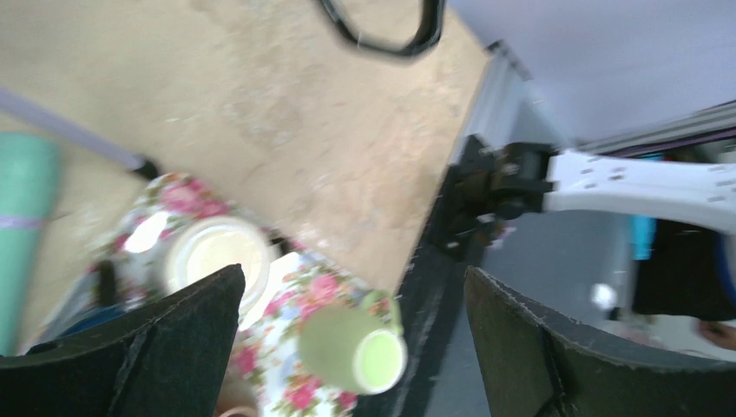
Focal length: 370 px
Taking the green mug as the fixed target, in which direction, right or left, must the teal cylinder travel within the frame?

right

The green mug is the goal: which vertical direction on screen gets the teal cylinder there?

down

